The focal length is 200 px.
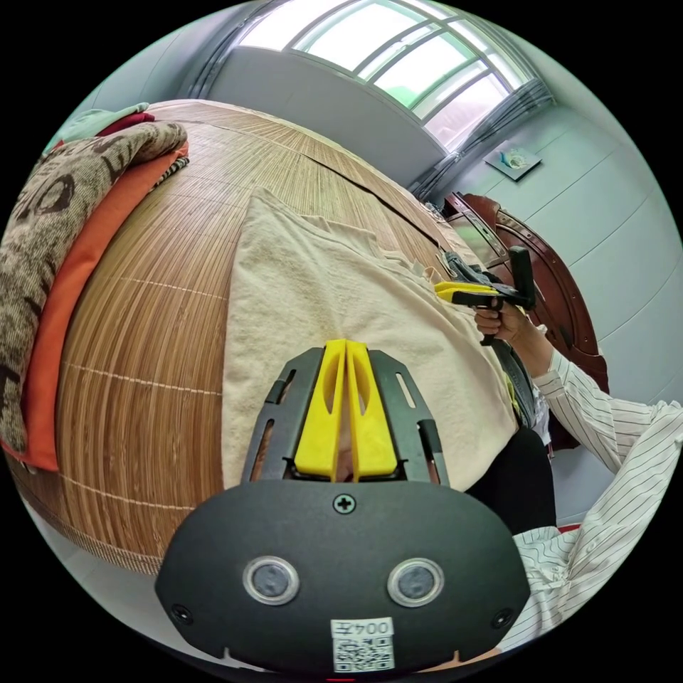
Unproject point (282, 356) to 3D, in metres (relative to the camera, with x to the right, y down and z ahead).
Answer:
(-0.044, 0.007, 0.143)

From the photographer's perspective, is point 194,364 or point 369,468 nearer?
point 369,468

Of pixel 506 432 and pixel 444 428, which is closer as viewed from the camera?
pixel 444 428

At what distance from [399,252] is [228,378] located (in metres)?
0.380

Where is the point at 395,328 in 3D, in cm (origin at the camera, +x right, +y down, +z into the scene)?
(6.7, -2.5, 25.4)

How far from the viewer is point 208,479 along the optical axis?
85 millimetres

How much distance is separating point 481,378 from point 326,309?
14.27 inches

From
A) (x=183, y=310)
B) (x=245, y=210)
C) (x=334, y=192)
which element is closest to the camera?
(x=183, y=310)

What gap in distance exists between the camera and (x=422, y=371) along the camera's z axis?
0.249 meters

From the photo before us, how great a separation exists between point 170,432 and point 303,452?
89 millimetres

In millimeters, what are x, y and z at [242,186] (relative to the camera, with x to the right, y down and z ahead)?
(-152, -243, 223)

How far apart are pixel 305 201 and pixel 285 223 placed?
133 mm

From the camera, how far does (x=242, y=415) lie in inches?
4.18

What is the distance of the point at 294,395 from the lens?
0.085m

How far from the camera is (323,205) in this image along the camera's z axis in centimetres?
32.5

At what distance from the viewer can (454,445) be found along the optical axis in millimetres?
216

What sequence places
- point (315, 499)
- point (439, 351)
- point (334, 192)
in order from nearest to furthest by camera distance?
point (315, 499) → point (439, 351) → point (334, 192)

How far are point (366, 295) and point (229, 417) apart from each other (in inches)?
8.06

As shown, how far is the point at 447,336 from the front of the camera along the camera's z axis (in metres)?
0.321

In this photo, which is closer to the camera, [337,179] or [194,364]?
[194,364]

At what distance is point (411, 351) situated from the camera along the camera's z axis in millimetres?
252

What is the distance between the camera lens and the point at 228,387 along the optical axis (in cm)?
10.8

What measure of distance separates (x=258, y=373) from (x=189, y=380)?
4.6 centimetres
